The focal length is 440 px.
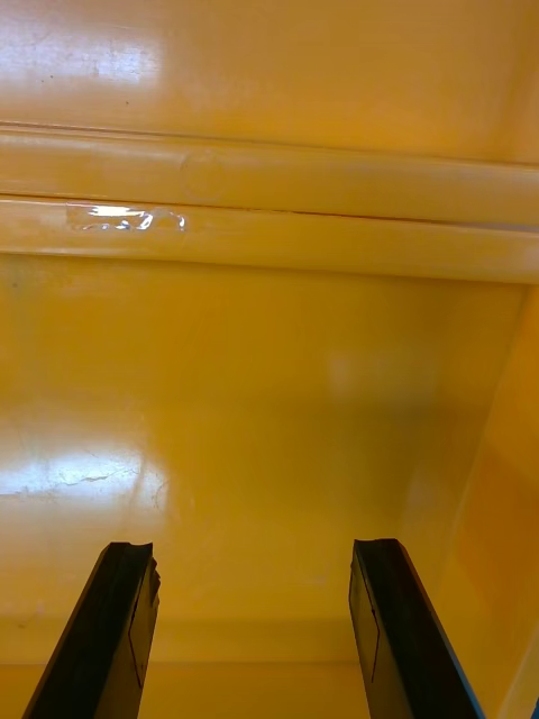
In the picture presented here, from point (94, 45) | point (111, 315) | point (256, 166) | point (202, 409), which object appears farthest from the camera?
point (202, 409)

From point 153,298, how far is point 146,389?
0.144ft

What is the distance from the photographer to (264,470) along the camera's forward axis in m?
0.22

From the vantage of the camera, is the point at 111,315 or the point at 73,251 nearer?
the point at 73,251

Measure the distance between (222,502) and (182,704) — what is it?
14.4 centimetres

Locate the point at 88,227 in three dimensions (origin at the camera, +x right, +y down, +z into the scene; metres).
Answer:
(-0.048, -0.034, 0.125)

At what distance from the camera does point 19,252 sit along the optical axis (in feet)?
0.42

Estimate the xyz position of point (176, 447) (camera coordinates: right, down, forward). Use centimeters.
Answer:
(-4.0, 4.9, 21.7)

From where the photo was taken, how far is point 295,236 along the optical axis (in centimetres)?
13.0

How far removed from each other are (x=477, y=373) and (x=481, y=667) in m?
0.16

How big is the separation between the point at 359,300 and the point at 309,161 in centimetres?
8.2

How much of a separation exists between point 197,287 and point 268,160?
2.96 inches

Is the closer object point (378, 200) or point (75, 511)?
point (378, 200)

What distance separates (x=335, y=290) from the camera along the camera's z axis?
19.0 centimetres

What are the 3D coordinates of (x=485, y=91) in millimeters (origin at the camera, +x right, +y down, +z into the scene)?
(86, -97, 165)

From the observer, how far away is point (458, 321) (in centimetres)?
19.8

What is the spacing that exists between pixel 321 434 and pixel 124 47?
180 mm

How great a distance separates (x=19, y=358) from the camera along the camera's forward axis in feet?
0.64

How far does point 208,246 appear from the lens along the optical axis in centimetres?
12.9

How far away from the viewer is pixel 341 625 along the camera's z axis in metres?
0.27

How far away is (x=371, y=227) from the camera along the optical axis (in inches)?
5.13

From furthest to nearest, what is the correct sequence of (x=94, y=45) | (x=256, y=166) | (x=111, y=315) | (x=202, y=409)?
(x=202, y=409)
(x=111, y=315)
(x=94, y=45)
(x=256, y=166)

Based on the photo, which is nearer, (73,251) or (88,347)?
(73,251)
